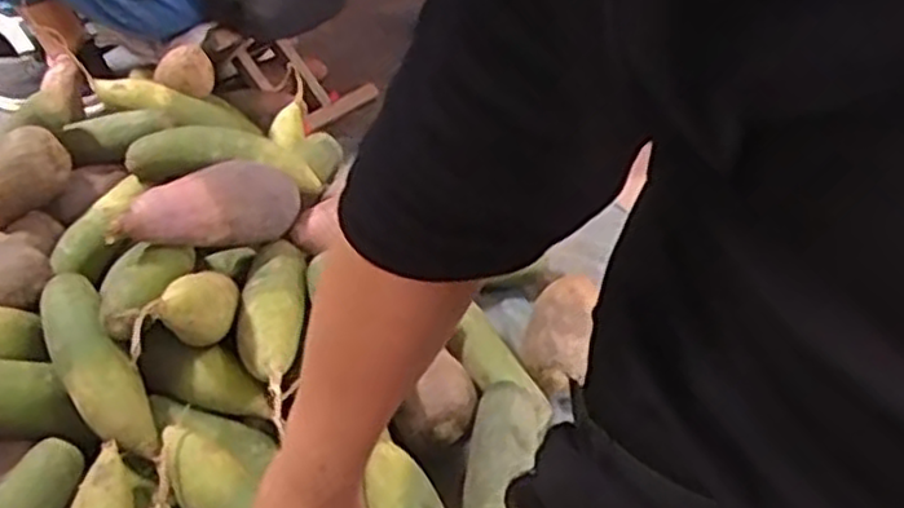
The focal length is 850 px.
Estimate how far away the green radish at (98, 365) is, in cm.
71.0
